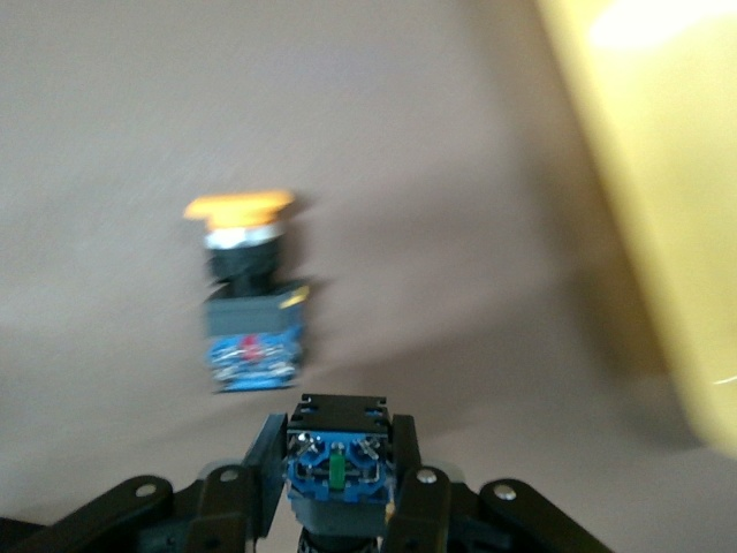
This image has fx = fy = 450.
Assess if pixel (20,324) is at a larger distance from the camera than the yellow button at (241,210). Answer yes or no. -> yes
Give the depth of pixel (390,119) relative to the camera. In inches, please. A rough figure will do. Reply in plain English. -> The camera sees pixel (390,119) at a depth of 8 in.
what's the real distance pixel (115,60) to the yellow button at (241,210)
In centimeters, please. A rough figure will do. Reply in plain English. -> A straight line from pixel (115,60) to the yellow button at (241,210) would be 9 cm long.
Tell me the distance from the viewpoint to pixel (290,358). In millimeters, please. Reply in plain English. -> From the viewpoint of this photo, pixel (290,358) is 180 mm away.
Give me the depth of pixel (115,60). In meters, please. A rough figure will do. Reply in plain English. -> Seen from the camera, pixel (115,60) lies at a depth of 0.19 m.
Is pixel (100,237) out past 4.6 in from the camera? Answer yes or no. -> yes
